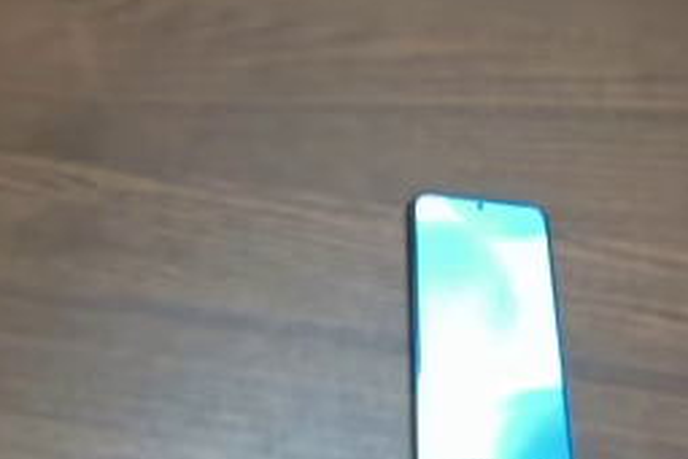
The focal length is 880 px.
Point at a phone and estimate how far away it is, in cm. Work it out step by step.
Pixel: (492, 436)
Edge pixels: (412, 354), (561, 350)
Size in pixels = √((561 - 412)² + (354 - 350)²) = 149 px
Actual size ≈ 7.6 cm
Distance = focal length · actual size / size in pixels = 880 · 7.6 / 149 = 44.9 cm
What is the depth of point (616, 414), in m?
0.435
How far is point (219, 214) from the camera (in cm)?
46.3
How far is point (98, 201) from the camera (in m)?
0.459
